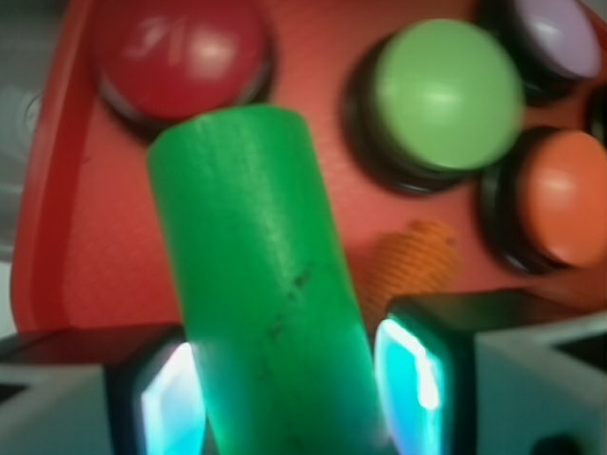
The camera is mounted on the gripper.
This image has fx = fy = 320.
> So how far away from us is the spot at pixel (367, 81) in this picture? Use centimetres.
14.6 cm.
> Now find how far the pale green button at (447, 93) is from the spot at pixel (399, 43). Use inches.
1.2 in.
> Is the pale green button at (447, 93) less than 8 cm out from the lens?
No.
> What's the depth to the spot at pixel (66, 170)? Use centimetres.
13.6 cm.
